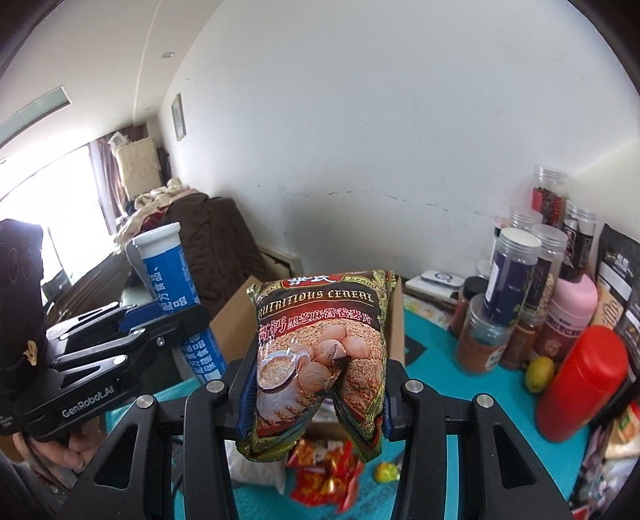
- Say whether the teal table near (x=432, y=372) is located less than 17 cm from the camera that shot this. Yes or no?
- no
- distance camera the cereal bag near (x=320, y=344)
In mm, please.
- I'd say 70 mm.
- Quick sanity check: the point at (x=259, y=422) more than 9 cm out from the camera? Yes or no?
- no
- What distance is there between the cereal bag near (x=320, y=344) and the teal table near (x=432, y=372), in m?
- Just about 0.345 m.
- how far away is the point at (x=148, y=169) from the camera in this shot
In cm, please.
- It's about 210.8 cm away.
